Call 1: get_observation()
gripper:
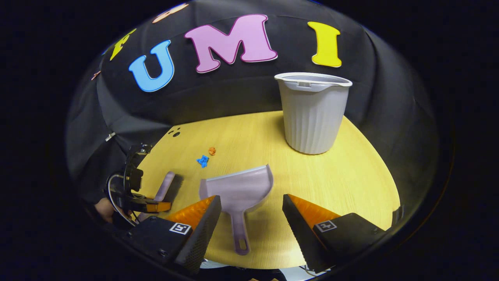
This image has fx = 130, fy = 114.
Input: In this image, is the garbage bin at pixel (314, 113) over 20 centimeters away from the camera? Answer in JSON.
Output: {"answer": true}
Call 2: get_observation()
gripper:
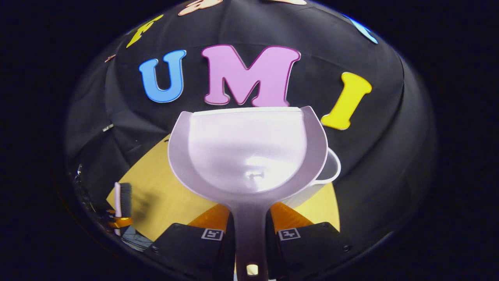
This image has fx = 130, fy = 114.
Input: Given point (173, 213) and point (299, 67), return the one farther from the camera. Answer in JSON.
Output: {"answer": "point (173, 213)"}
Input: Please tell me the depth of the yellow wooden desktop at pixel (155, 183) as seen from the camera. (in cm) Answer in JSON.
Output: {"answer_cm": 38.1}
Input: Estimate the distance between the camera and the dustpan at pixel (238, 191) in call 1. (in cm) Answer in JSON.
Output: {"answer_cm": 30.6}
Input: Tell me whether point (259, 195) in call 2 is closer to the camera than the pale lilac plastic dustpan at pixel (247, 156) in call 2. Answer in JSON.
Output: {"answer": true}
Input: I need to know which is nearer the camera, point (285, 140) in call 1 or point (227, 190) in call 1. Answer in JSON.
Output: {"answer": "point (227, 190) in call 1"}
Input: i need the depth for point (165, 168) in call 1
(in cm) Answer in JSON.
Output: {"answer_cm": 44.3}
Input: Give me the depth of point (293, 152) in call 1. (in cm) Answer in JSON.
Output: {"answer_cm": 39.2}
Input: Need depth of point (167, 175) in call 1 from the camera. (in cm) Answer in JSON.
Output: {"answer_cm": 32.2}
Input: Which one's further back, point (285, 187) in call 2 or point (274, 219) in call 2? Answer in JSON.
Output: {"answer": "point (285, 187) in call 2"}
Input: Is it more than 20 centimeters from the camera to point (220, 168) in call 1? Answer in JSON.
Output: {"answer": true}
